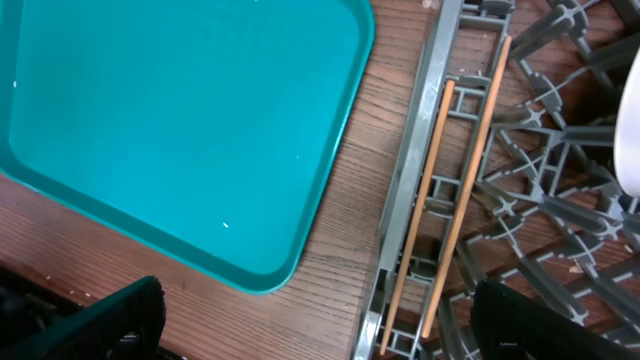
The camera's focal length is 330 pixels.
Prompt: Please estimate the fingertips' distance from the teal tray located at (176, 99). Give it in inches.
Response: 12 inches

